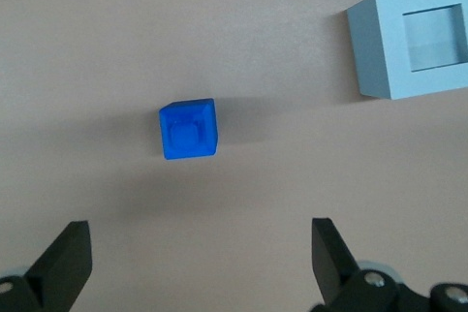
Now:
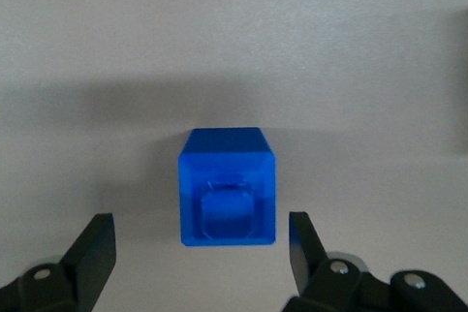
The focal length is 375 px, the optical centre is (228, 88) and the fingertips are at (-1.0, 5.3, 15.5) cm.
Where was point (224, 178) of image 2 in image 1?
[183, 119]
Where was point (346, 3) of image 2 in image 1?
[258, 17]
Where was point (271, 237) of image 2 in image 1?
[213, 150]
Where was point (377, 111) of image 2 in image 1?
[285, 82]
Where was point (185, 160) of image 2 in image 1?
[162, 112]
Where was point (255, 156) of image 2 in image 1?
[200, 106]
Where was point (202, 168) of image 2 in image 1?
[172, 115]
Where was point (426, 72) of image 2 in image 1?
[313, 55]
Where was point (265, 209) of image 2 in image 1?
[206, 134]
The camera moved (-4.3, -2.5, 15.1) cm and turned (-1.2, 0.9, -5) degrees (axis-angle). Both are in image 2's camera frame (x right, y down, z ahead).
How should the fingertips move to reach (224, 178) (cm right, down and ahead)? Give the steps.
Match in image 1: (183, 119)
Lens distortion: small
With the camera's turn undone = (183, 119) rotated by (1.2, -0.9, 5) degrees = (175, 107)
Parallax in y = 107 − 178 = -71 px
Pixels from centre = 107 − 88 = 19 px
Depth = (focal length × move down − pixels from centre × move ahead) / parallax = (375 × (-2.5) − 19 × 15.1) / (-71) = (-937.5 − 286.9) / (-71) = -1224.4 / (-71) = 17.2 cm
Right of the camera = (x − centre x) × depth / focal length = (224 − 228) × 17.2 / 375 = -0.2 cm
Down from the camera = (y − centre y) × depth / focal length = (178 − 88) × 17.2 / 375 = 4.1 cm
Offset = (right, down, depth) − fingertips = (-0.2, 4.1, 17.2) − (-1.0, 5.3, 15.5) = (0.8, -1.2, 1.7) cm
Would closing now pinch that exact spot? no
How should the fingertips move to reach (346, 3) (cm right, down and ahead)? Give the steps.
Match in image 1: (258, 17)
Lens distortion: small
With the camera's turn undone = (258, 17) rotated by (1.2, -0.9, 5) degrees = (259, 12)
Parallax in x = 259 − 346 = -87 px
Pixels from centre = 259 − 228 = 31 px
Depth = (focal length × move right − pixels from centre × move ahead) / parallax = (375 × (-4.3) − 31 × 15.1) / (-87) = (-1612.5 − 468.1) / (-87) = -2080.6 / (-87) = 23.9 cm
Right of the camera = (x − centre x) × depth / focal length = (346 − 228) × 23.9 / 375 = 7.5 cm
Down from the camera = (y − centre y) × depth / focal length = (3 − 88) × 23.9 / 375 = -5.4 cm
Offset = (right, down, depth) − fingertips = (7.5, -5.4, 23.9) − (-1.0, 5.3, 15.5) = (8.5, -10.7, 8.4) cm
Would closing now pinch that exact spot? no
